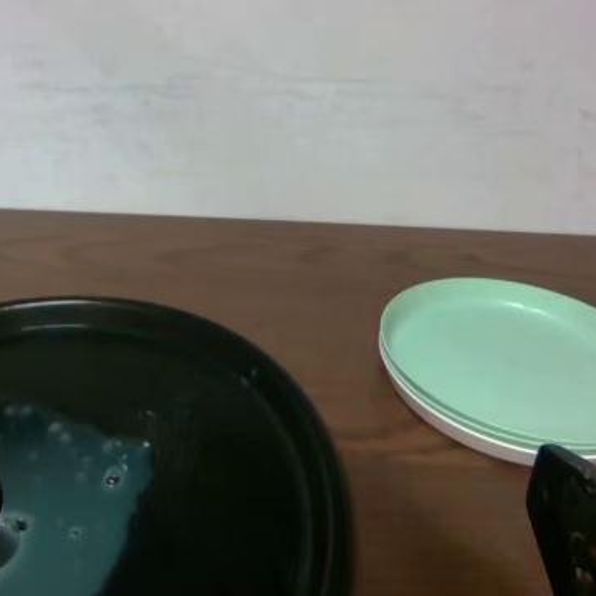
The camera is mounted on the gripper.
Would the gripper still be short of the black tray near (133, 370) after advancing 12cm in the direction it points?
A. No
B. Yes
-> B. Yes
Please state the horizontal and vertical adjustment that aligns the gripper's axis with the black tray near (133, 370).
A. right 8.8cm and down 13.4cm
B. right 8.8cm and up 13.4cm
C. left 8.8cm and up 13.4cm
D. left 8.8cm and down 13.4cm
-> D. left 8.8cm and down 13.4cm
